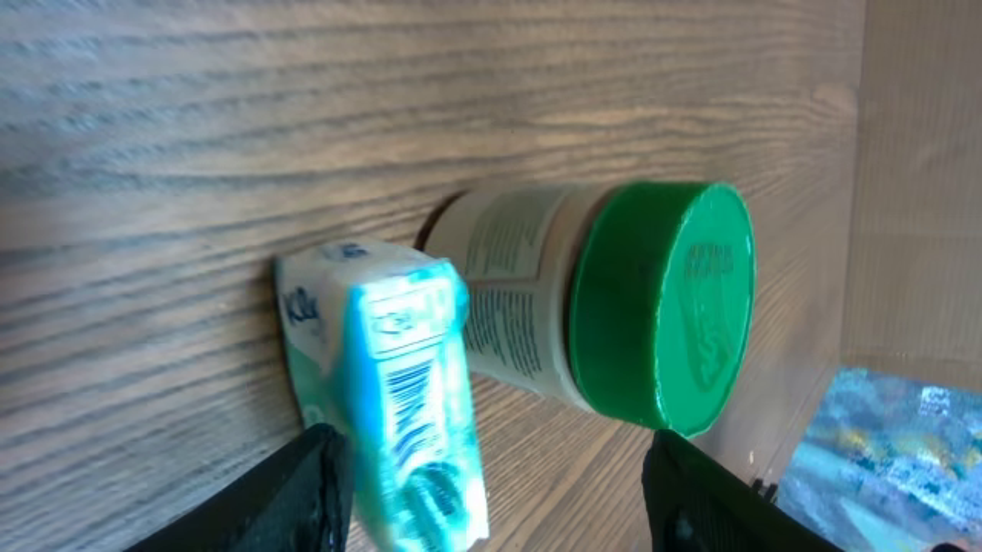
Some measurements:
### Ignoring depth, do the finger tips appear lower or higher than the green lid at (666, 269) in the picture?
The finger tips are lower in the picture.

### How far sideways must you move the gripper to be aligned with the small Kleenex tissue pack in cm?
Estimate: 2 centimetres left.

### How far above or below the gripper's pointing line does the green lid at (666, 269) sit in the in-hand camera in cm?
Move 3 centimetres up.

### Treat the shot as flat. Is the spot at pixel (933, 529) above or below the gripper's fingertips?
In the shot, the spot at pixel (933, 529) is below the gripper's fingertips.

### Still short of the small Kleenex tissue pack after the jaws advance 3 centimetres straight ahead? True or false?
false

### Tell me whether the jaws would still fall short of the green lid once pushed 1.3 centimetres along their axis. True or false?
true

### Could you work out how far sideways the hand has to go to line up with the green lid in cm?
It's 4 centimetres right.

